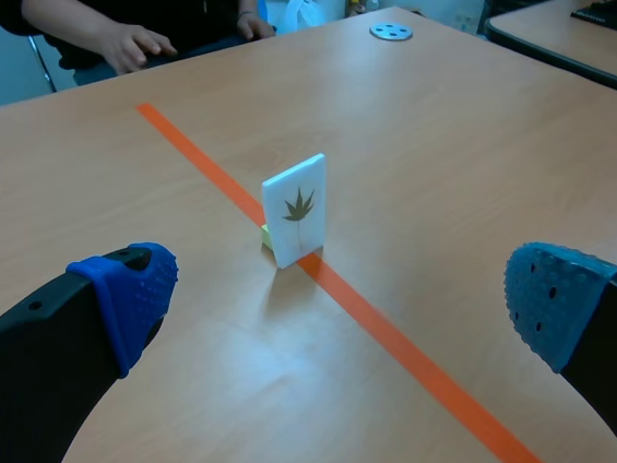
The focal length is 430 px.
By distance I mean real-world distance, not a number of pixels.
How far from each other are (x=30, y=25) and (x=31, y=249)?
57.0 centimetres

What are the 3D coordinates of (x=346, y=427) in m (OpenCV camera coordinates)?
(0.024, 0.124, 0.267)

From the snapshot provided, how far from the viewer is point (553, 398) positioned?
0.287 meters

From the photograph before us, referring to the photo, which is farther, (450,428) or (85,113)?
(85,113)

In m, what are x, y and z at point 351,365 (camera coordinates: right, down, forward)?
(0.030, 0.094, 0.298)

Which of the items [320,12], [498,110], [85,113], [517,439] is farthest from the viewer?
[320,12]

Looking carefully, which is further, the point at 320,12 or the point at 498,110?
the point at 320,12

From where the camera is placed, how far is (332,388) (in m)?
0.286

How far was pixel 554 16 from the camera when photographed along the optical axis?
819 millimetres

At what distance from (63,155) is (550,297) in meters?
0.477

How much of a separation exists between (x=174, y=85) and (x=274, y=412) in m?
0.444

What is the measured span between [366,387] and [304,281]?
98 mm

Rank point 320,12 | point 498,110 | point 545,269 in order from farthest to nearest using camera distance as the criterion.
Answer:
point 320,12
point 498,110
point 545,269

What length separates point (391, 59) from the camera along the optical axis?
25.33 inches

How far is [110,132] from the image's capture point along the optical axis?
18.81 inches

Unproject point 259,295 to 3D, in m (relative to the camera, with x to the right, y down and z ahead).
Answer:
(-0.038, 0.050, 0.336)

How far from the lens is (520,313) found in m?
0.104

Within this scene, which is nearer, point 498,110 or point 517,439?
point 517,439

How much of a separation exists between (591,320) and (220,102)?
51.2 centimetres

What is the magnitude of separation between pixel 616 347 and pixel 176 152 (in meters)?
0.441

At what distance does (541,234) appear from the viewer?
0.400m

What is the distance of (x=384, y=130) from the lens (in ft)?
1.669

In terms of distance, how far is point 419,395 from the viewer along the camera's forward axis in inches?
11.19
